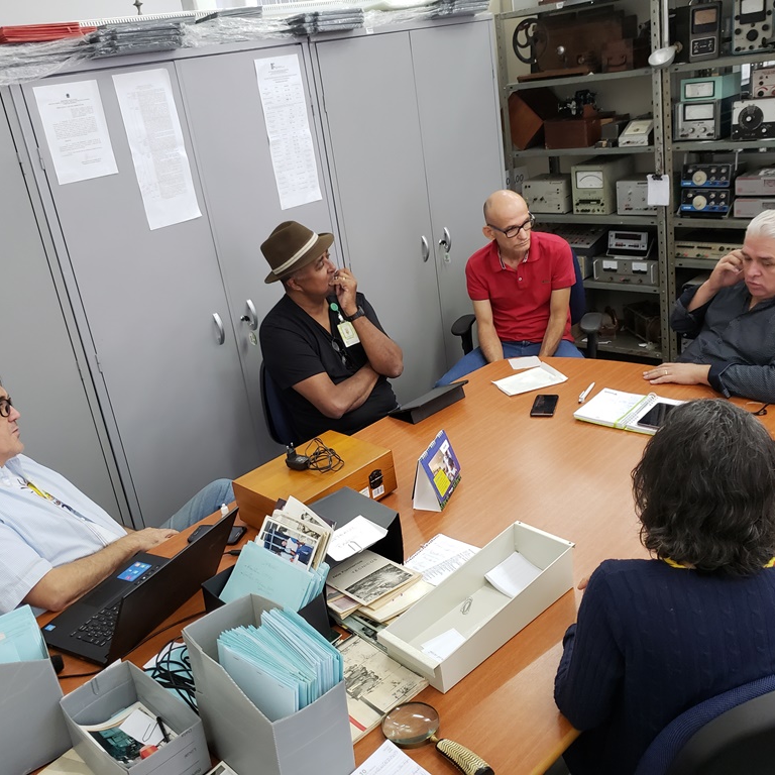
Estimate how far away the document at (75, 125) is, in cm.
253.3
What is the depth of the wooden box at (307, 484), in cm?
212.3
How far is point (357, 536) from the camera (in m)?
1.644
